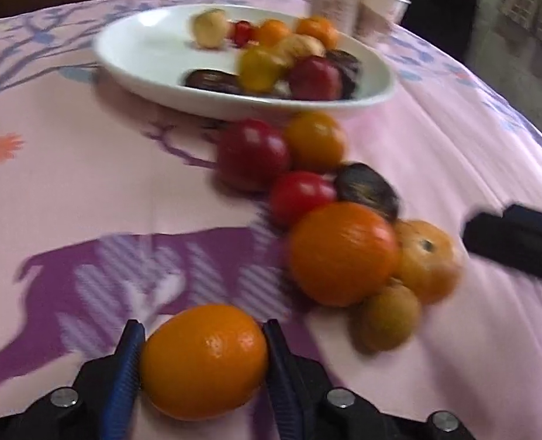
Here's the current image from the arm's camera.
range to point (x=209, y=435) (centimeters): 11
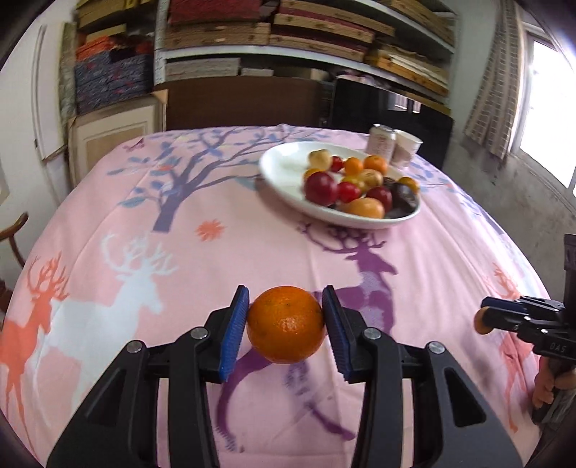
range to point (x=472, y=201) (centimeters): 39
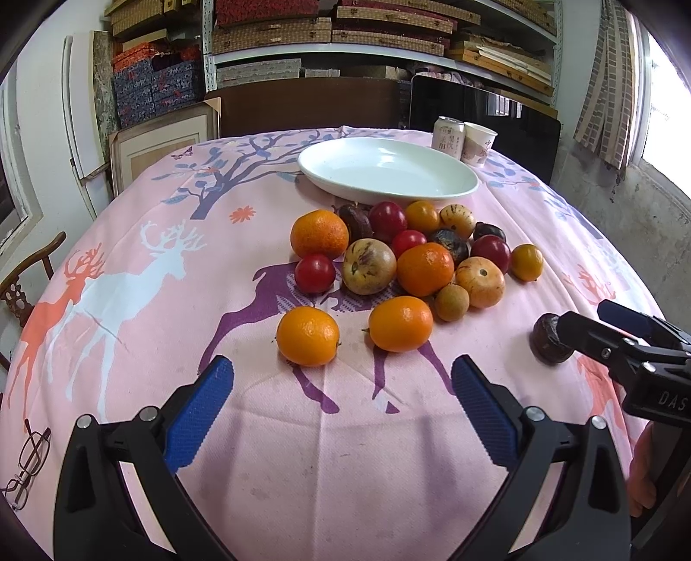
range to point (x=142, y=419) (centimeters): 6
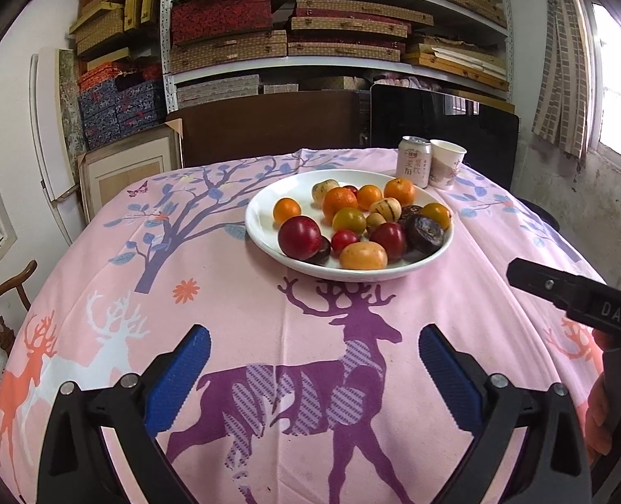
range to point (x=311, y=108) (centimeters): 102
